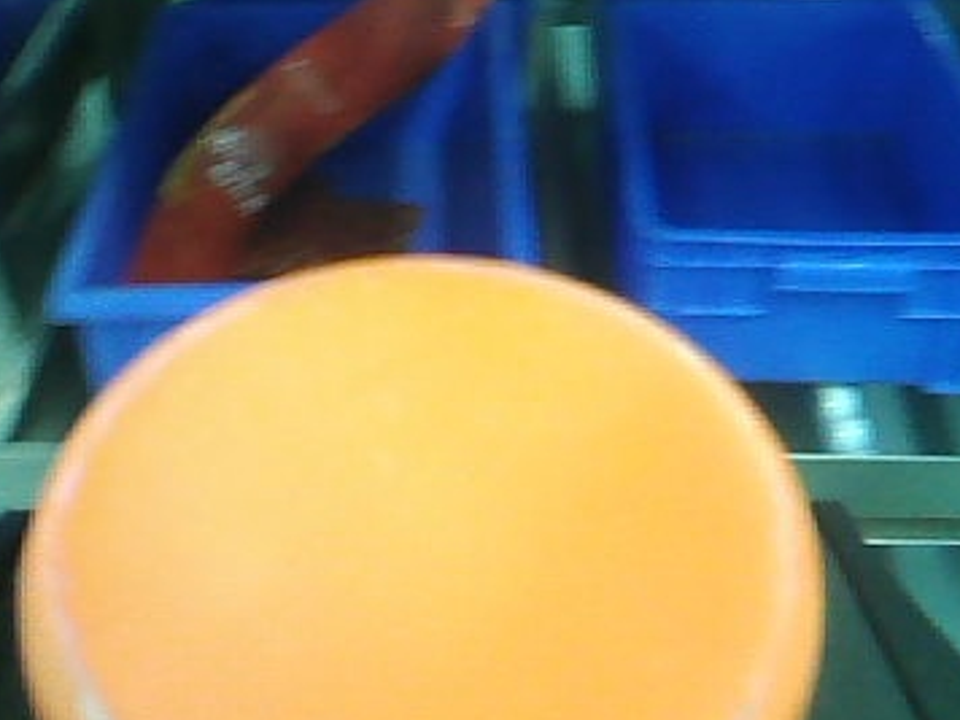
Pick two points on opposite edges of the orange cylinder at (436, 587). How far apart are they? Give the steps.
Real size ≈ 4.9 cm
Opposite edges: (17, 587), (823, 587)
Size in the image = 823 - 17 = 806 px
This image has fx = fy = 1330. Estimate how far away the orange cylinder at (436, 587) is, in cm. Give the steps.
Distance = focal length × real size / size in the image = 1330 × 4.9 / 806 = 8.1 cm
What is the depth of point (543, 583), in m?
0.079
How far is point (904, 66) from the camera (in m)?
1.287
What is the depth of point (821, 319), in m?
1.073
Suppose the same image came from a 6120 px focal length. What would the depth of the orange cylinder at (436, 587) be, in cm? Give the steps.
Distance = focal length × real size / size in the image = 6120 × 4.9 / 806 = 37.2 cm
